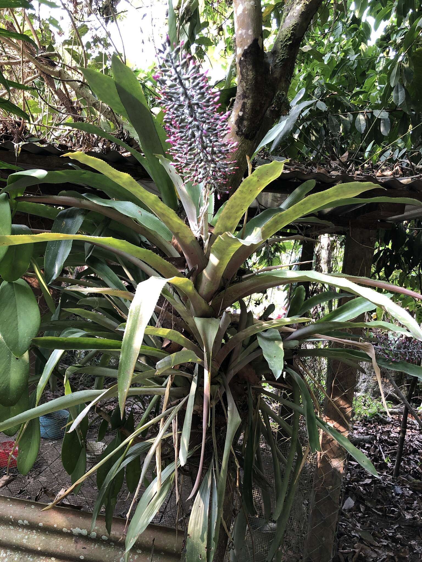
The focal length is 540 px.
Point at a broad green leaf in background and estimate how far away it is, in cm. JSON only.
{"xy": [143, 127], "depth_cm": 154.4}
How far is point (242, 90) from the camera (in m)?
1.762
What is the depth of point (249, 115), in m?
1.742
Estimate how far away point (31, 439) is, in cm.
155.2
